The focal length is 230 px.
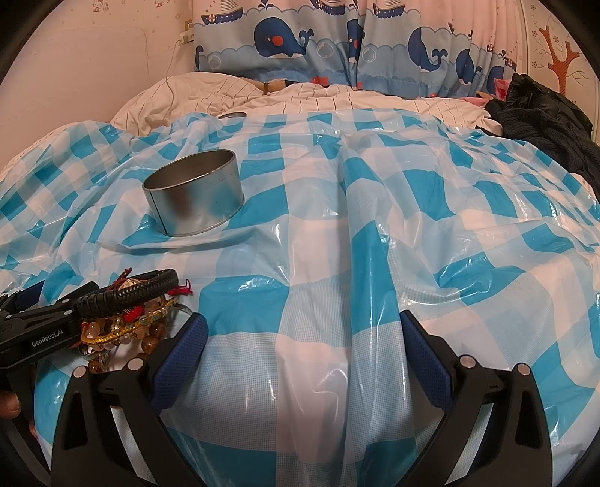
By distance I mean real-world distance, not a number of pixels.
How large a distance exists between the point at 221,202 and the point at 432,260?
0.181 meters

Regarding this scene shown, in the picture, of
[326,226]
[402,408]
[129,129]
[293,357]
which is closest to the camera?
[402,408]

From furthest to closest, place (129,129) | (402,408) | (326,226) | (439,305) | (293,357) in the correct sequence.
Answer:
1. (129,129)
2. (326,226)
3. (439,305)
4. (293,357)
5. (402,408)

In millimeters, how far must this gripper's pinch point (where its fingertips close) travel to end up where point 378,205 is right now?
81

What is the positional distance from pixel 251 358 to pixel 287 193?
0.146 m

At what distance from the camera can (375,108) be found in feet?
1.554

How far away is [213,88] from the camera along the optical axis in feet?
2.614

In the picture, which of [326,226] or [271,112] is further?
[271,112]

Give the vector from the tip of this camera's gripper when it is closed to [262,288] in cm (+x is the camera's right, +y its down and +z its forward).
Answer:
(-2.6, -1.3, 1.5)

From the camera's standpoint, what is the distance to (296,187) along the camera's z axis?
0.672 feet

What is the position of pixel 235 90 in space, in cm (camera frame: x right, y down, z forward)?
(-29.1, -71.3, 80.8)

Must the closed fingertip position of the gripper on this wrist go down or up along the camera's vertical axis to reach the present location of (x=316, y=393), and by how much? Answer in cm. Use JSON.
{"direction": "down", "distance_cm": 2.3}

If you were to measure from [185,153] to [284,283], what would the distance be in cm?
28.7

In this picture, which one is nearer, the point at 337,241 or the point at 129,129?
the point at 337,241

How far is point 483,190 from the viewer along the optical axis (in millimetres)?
202

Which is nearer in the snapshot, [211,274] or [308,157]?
[211,274]

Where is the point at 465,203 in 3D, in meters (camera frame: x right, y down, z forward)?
(0.171, -0.050, 0.191)

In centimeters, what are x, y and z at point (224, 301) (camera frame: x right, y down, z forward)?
(-4.7, 3.0, 13.2)

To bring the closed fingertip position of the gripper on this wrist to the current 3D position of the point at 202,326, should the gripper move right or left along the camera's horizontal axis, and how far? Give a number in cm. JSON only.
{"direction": "left", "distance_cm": 5.0}

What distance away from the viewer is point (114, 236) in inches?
7.24

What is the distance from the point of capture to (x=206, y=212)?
187 millimetres

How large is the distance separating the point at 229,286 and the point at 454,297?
0.143 metres

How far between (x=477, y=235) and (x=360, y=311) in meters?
0.143

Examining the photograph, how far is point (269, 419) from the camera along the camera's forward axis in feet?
0.250

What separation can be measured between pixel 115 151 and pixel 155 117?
0.299 metres

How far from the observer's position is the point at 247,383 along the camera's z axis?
0.087 meters

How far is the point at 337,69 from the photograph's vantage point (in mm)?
791
